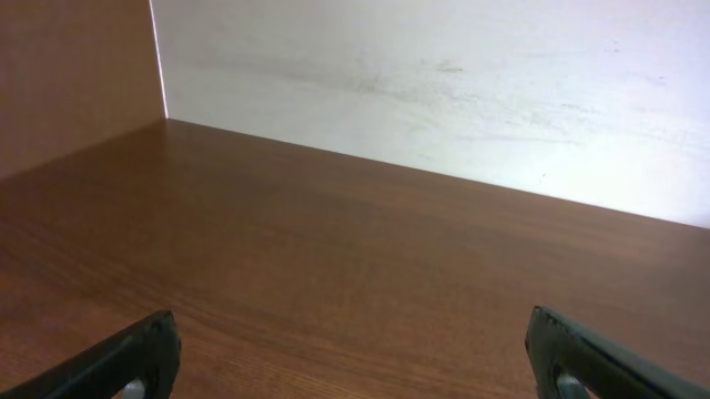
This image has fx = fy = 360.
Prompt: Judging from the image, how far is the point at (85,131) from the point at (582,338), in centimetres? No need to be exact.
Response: about 70 cm

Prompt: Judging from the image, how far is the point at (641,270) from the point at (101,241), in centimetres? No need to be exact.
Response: about 63 cm

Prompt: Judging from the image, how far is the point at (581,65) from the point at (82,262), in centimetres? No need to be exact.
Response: about 65 cm

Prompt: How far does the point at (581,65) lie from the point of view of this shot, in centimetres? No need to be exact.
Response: about 50 cm

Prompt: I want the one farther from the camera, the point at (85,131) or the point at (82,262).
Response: the point at (85,131)

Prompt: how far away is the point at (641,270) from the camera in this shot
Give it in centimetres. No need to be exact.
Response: about 44 cm

